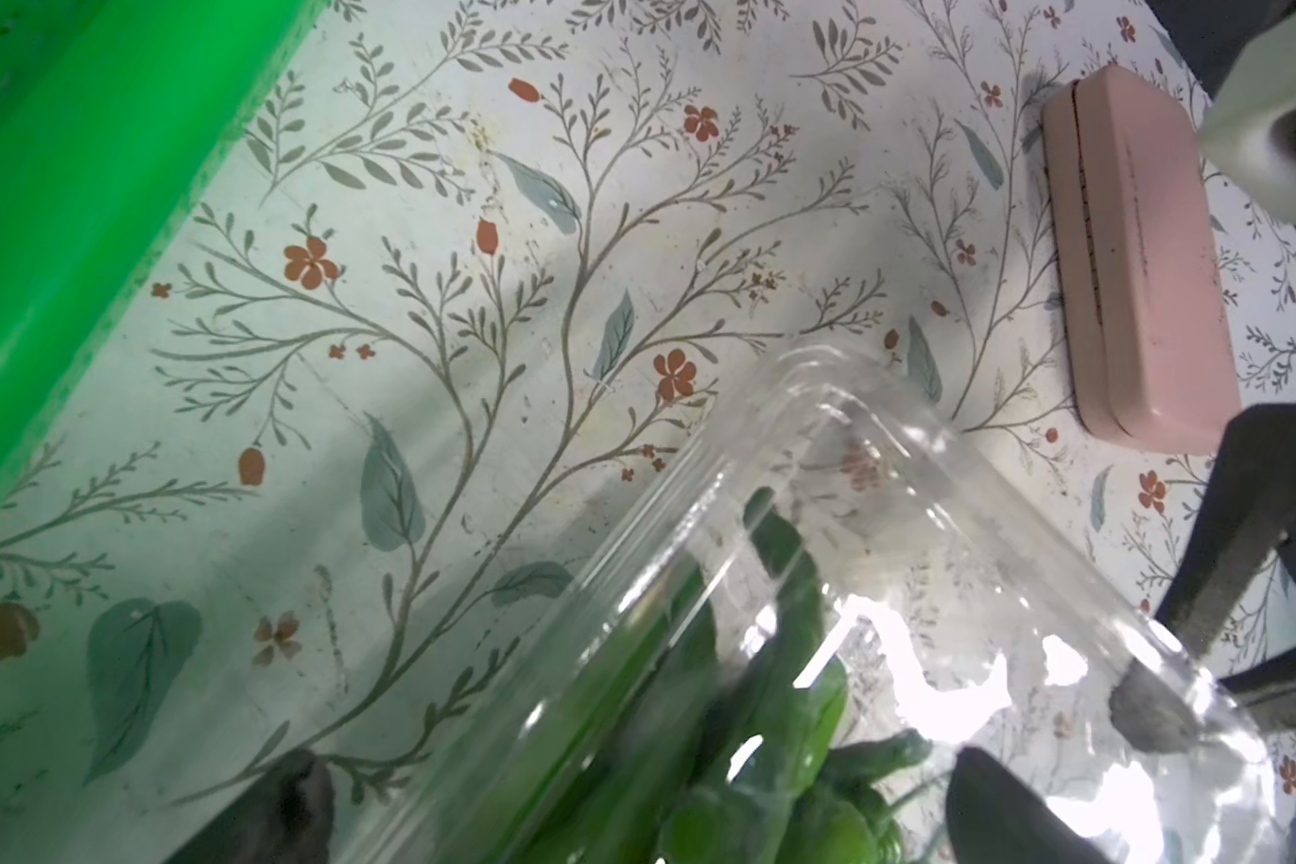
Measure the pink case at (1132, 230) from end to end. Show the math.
Physical span ≈ 16.4 cm
Opposite edges: (1109, 66), (1165, 451)
Apparent span = √((1165 - 1109)² + (451 - 66)²) = 389 px
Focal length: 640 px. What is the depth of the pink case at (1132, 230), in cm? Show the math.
Depth = focal length × physical span / apparent span = 640 × 16.4 / 389 = 27.0 cm
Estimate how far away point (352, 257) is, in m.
0.169
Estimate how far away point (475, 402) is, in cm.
17.4
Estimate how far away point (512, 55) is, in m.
0.202
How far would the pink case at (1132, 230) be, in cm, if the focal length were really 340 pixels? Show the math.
Depth = focal length × physical span / apparent span = 340 × 16.4 / 389 = 14.3 cm
